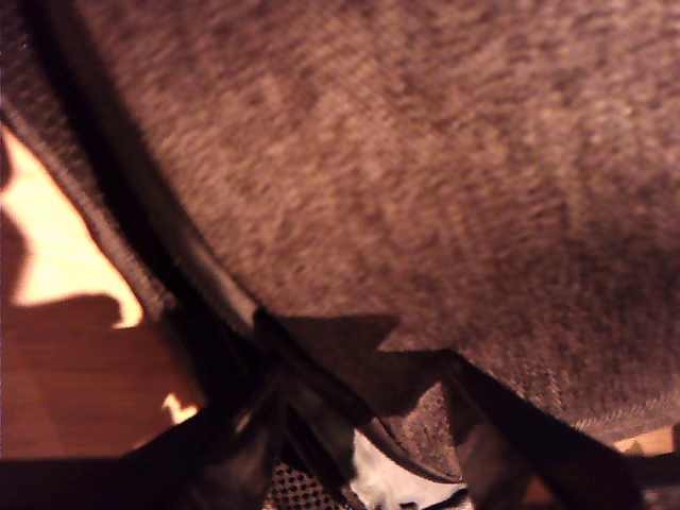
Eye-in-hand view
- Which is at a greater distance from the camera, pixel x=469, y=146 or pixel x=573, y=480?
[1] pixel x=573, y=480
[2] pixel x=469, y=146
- [2] pixel x=469, y=146
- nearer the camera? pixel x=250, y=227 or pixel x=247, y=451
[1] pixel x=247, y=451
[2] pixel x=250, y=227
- [1] pixel x=247, y=451
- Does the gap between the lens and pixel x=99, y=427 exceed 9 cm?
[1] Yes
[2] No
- [1] Yes
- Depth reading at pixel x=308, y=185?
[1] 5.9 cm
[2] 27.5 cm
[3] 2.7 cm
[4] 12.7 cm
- [4] 12.7 cm
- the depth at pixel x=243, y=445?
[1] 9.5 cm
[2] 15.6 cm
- [1] 9.5 cm
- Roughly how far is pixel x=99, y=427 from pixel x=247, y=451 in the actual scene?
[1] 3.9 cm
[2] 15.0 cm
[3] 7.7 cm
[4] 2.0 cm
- [3] 7.7 cm
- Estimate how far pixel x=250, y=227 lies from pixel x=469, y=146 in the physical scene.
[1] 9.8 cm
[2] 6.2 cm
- [2] 6.2 cm
